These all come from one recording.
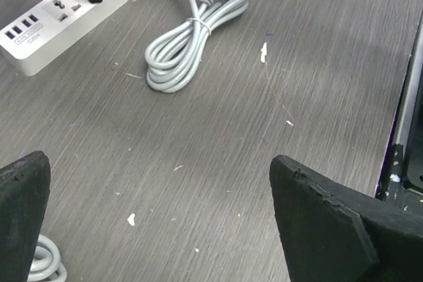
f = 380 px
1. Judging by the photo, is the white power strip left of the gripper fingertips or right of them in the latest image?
Left.
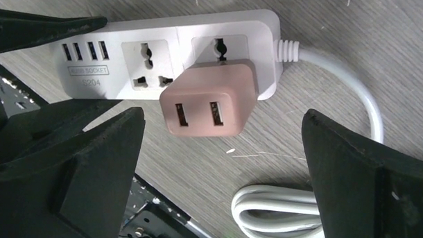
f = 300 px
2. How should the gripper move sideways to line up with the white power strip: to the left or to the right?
Left.
